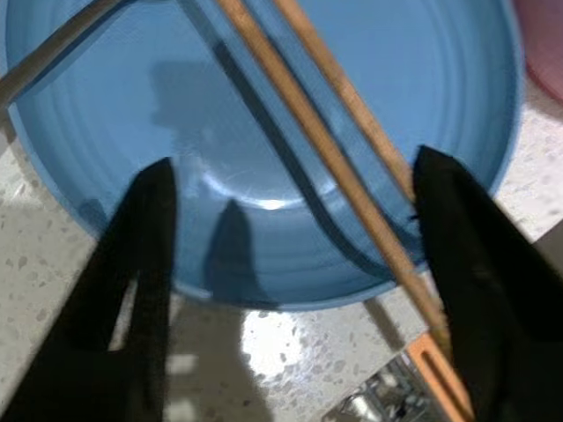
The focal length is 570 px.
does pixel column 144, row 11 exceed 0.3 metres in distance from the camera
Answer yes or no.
no

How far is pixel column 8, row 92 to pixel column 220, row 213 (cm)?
8.6 centimetres

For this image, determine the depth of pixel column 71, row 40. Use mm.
201 millimetres

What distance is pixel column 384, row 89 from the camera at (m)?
0.250 metres

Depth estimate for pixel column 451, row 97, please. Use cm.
25.1 centimetres

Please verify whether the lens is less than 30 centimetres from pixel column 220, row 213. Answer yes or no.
yes

